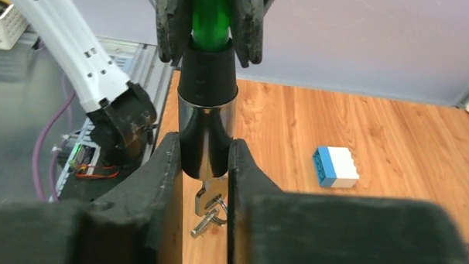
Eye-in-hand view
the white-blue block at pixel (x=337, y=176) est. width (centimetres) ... 7
